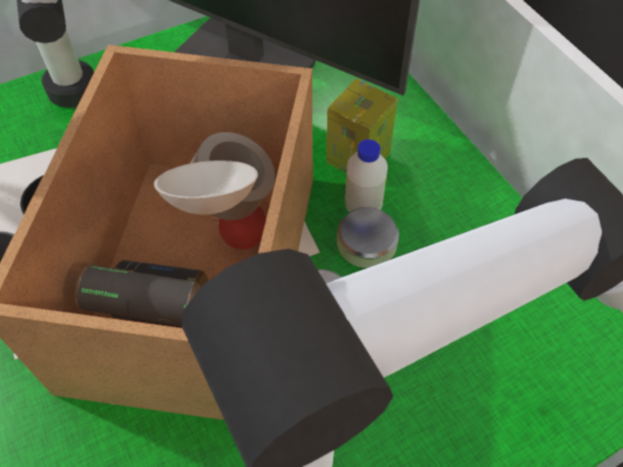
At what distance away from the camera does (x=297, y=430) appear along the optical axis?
283 mm

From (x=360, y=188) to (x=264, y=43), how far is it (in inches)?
15.74

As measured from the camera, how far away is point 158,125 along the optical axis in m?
0.948

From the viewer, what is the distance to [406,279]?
35.4cm

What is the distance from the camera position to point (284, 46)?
105.5 centimetres

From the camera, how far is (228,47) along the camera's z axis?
1.162 metres

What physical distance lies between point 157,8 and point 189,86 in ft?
1.723

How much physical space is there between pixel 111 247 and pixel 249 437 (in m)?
0.679

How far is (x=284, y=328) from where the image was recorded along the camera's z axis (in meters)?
0.296

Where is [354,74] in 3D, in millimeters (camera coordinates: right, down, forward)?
(67, -244, 1019)

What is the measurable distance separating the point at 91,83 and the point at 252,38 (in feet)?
1.170

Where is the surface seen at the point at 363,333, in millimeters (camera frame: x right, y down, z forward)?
(25, 48, 322)

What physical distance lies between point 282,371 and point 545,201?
28.9 cm

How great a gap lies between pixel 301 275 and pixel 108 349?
1.363 ft

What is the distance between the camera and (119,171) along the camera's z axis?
0.910 m

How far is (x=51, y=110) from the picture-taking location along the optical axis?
3.581 feet

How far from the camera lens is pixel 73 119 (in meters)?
0.780

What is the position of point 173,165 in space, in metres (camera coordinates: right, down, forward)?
(-0.208, -0.102, 1.018)
